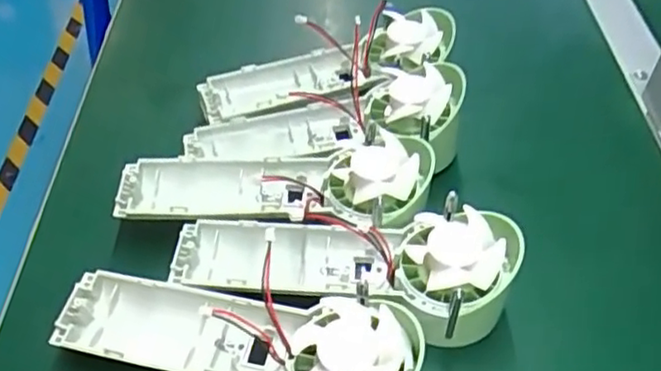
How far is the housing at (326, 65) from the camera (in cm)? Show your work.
Endpoints: (201, 109), (457, 27)
Actual span ~ 18.2 cm
Span in the image = sqrt((457 - 201)**2 + (109 - 27)**2) = 269 px
Focal length ~ 660 px
Distance = focal length * actual span / span in the image = 660 * 18.2 / 269 = 44.7 cm
